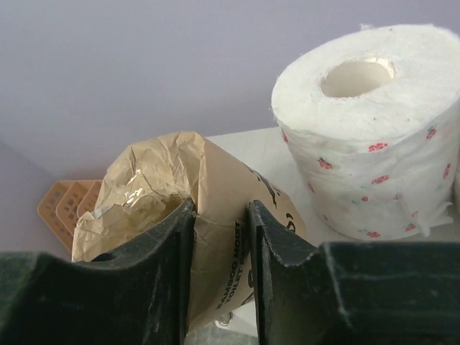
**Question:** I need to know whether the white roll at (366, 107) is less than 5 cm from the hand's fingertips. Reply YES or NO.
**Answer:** NO

